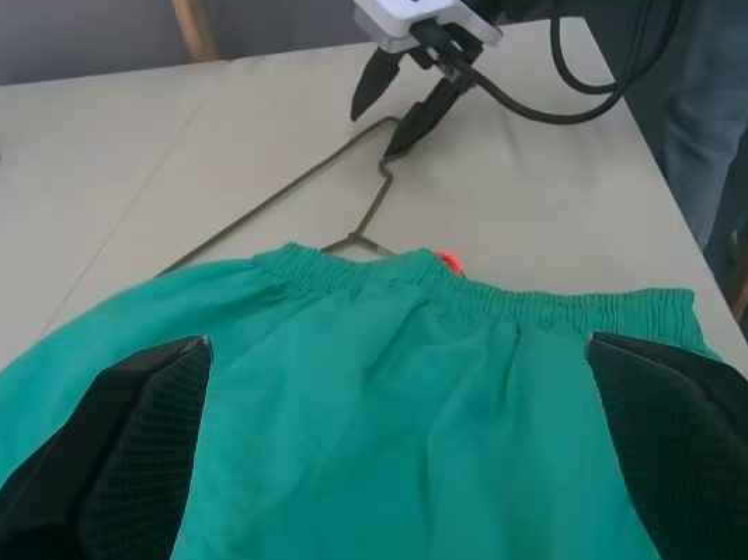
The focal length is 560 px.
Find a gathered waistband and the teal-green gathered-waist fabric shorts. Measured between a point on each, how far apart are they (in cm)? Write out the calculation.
Gathered waistband: pixel (658, 315), depth ≈ 25.7 cm
Teal-green gathered-waist fabric shorts: pixel (406, 475), depth ≈ 22.0 cm
Difference across the image ≈ 13.7 cm
Depth difference = 25.7 - 22.0 = 3.7 cm
Straight-line distance = √(difference across the image² + depth difference²) = √(13.7² + 3.7²) = 14.2 cm
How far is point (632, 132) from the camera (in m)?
0.410
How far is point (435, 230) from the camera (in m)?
0.362
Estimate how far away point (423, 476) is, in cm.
21.9
